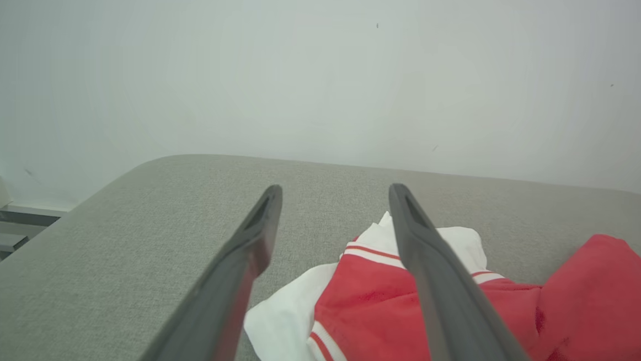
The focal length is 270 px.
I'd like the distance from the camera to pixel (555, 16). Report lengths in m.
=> ~0.506 m
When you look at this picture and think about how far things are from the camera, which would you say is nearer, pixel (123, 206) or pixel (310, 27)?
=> pixel (123, 206)
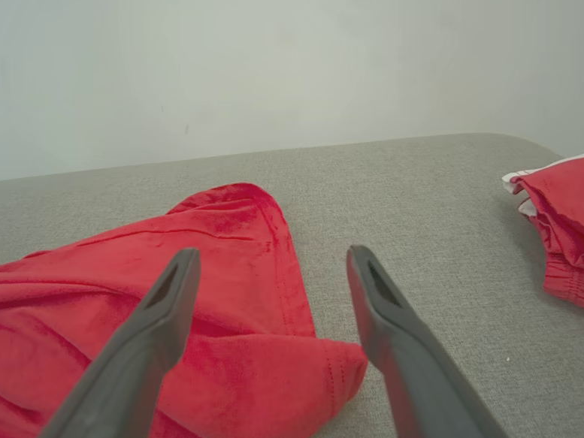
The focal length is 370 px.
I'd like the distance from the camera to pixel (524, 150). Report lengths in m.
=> ~0.441 m
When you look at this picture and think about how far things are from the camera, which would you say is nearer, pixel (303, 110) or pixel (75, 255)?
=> pixel (75, 255)
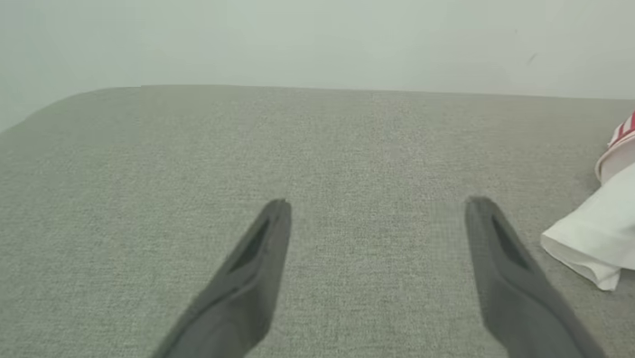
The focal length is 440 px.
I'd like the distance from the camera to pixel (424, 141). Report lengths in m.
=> ~0.350 m
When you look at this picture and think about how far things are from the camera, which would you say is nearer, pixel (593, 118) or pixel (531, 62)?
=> pixel (593, 118)
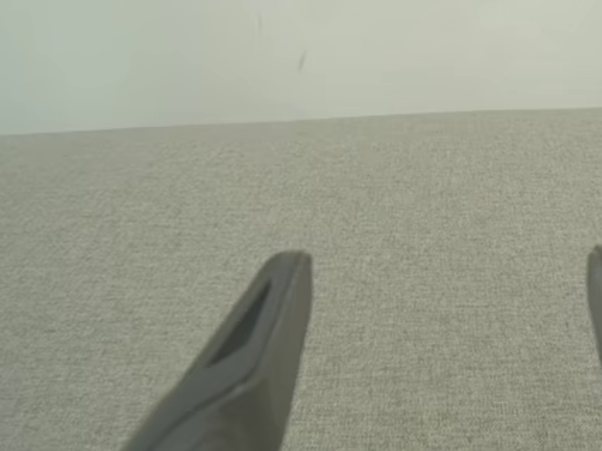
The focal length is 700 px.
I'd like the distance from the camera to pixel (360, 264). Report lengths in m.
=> ~0.308 m
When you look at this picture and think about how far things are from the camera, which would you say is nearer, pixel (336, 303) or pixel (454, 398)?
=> pixel (454, 398)
